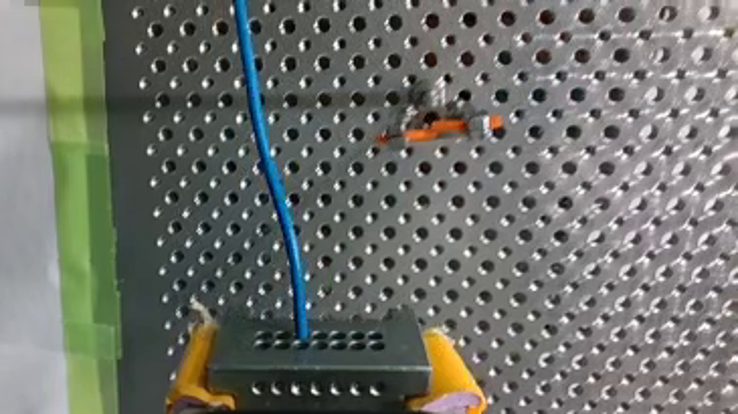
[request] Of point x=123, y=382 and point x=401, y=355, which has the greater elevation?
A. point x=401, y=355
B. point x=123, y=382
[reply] A
